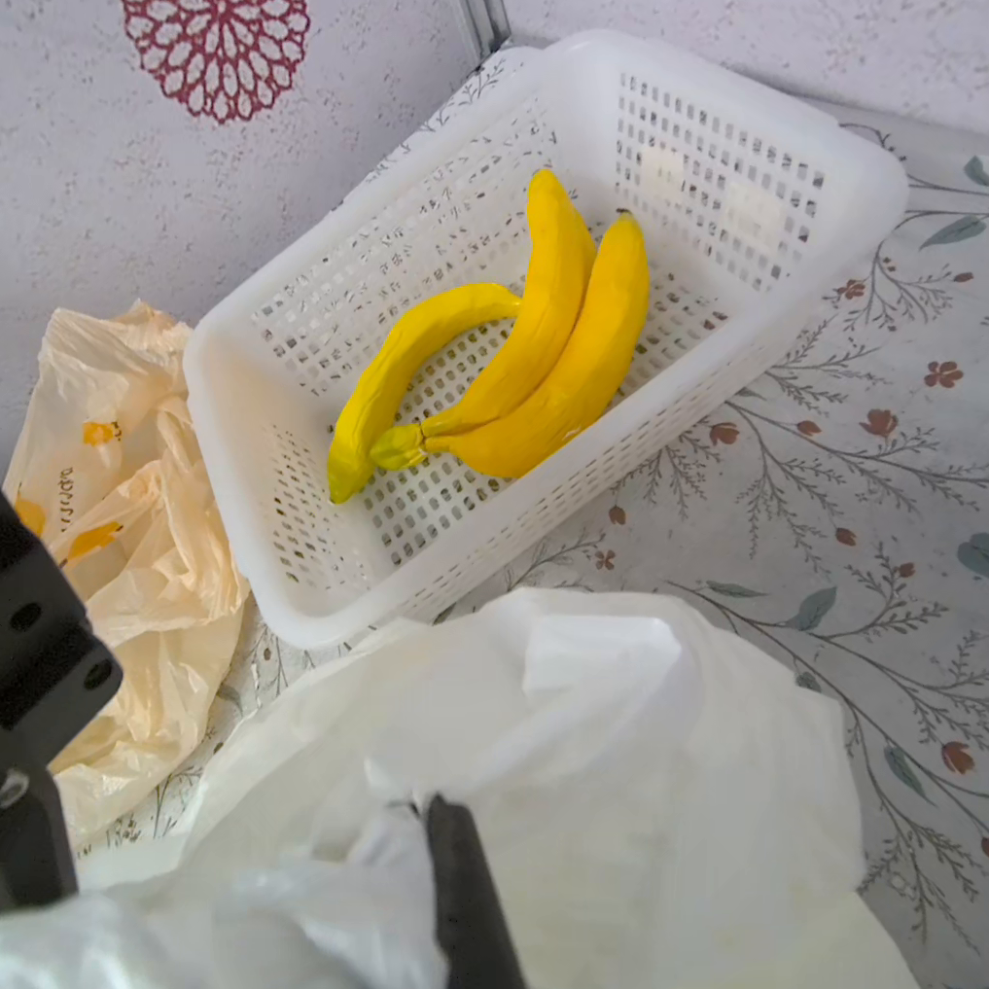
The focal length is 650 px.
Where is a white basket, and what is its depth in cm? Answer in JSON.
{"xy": [803, 135], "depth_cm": 31.9}
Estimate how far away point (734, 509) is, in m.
0.35
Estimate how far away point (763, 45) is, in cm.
49.9
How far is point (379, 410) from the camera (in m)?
0.45
